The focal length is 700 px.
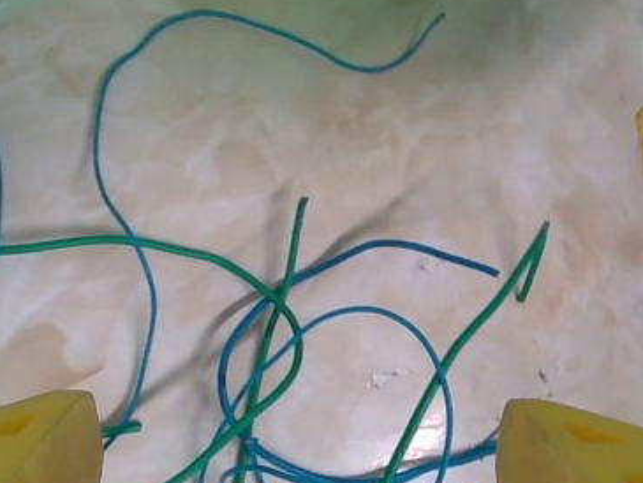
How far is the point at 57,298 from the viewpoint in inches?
9.01

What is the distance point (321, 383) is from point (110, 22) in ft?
0.51

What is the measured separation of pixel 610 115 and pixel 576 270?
86 millimetres

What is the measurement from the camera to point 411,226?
291 mm

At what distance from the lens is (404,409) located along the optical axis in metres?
0.28

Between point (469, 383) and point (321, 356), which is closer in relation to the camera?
point (321, 356)

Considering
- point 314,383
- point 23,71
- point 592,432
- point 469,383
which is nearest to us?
point 592,432

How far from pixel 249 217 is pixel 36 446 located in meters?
0.19

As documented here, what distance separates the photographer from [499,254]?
1.007 ft

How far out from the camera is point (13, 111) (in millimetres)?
231

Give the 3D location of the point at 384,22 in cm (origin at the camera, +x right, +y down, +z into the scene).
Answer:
(2.8, -9.7, 30.1)

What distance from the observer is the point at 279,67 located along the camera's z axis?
276mm

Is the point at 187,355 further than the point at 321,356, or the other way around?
the point at 321,356

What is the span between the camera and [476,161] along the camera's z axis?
1.017 ft

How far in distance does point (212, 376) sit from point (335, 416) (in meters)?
0.05

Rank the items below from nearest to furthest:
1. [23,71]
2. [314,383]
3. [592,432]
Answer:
1. [592,432]
2. [23,71]
3. [314,383]

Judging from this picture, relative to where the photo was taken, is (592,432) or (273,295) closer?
(592,432)

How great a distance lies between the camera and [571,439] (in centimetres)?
8.0

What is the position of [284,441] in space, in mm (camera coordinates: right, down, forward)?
(-13, 71, 255)

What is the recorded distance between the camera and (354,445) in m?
0.27

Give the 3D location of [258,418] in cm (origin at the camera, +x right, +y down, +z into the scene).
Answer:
(-2.3, 6.2, 25.2)

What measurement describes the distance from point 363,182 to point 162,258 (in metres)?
0.09

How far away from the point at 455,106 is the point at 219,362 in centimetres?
15.4
